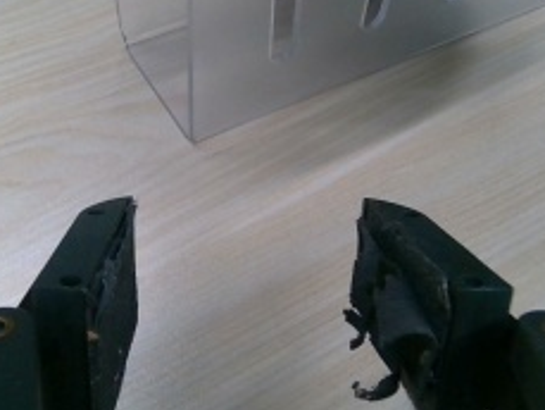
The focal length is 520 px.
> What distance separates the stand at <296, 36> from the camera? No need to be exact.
The stand at <296, 36> lies at roughly 187 millimetres from the camera.
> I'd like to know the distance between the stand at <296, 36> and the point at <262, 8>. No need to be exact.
In the real scene, the stand at <296, 36> and the point at <262, 8> are separated by 25 millimetres, point to point.
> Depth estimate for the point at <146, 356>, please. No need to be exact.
The camera sees the point at <146, 356> at a depth of 156 millimetres.
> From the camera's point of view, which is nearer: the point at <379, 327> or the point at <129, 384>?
Of the two, the point at <379, 327> and the point at <129, 384>, the one nearest the camera is the point at <379, 327>.
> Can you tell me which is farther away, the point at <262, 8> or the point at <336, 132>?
Of the two, the point at <262, 8> and the point at <336, 132>, the farther is the point at <336, 132>.
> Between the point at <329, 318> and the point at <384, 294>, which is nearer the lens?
Out of the point at <384, 294> and the point at <329, 318>, closest to the camera is the point at <384, 294>.
